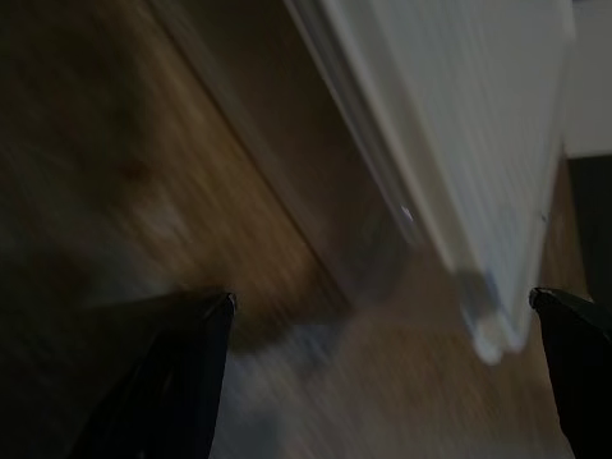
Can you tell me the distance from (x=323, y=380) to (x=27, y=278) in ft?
0.28

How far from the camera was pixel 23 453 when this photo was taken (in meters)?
0.09

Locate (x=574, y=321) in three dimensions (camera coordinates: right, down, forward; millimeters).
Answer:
(48, 17, 91)

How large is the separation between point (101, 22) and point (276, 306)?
7.4 centimetres

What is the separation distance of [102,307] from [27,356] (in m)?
0.01

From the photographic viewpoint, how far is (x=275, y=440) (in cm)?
13.1

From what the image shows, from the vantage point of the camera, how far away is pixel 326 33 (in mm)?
100

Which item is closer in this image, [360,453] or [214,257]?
[214,257]

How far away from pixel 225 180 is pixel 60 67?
40 mm

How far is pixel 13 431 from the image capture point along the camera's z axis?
0.280ft

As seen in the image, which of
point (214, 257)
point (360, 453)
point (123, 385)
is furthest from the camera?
point (360, 453)

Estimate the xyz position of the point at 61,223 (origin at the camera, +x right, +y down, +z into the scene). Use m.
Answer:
(-0.042, -0.001, 0.091)

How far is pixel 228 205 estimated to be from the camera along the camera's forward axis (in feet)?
0.39

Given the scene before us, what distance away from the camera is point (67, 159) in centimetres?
9.2

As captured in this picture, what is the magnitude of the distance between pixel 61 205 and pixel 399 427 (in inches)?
5.63

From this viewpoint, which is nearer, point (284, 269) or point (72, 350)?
point (72, 350)

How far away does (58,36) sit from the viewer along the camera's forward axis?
91 millimetres

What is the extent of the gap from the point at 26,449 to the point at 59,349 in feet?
0.05

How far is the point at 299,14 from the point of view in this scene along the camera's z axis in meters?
0.10

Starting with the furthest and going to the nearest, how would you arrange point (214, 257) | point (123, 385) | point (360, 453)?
point (360, 453)
point (214, 257)
point (123, 385)

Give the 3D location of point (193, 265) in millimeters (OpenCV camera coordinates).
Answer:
(-24, 7, 111)

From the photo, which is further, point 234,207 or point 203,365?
point 234,207

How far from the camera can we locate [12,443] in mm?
85
